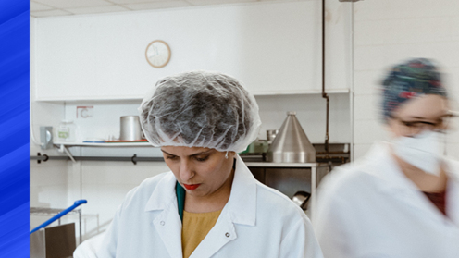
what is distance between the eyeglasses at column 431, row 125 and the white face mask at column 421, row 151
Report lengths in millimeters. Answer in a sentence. Going straight from the eyeglasses at column 431, row 125 to the white face mask at column 421, row 151 covers 73 mm.
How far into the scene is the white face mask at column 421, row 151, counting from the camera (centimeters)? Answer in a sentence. Relative to the camera, the white face mask at column 421, row 151 sits at a depth of 225 cm.
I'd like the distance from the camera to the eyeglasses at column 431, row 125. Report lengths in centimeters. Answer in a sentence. The eyeglasses at column 431, row 125 lies at roughly 223 cm from the camera.
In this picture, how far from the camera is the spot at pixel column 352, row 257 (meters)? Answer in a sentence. The spot at pixel column 352, row 257 appears at a camera distance of 2.38 m.
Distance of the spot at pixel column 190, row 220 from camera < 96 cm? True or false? false
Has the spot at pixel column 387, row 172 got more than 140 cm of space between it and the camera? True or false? true
